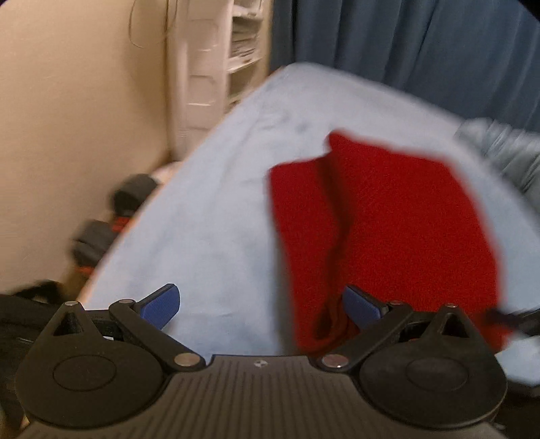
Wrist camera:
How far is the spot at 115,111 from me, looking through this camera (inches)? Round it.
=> 25 inches
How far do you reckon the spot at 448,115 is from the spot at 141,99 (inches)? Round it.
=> 57 inches
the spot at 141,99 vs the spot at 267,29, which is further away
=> the spot at 267,29
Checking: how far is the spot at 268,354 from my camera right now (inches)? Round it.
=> 7 inches
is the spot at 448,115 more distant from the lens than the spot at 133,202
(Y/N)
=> Y
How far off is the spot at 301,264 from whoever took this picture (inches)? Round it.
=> 8 inches
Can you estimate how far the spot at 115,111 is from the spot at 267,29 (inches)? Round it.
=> 35 inches
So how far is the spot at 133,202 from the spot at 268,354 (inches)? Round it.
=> 26 inches
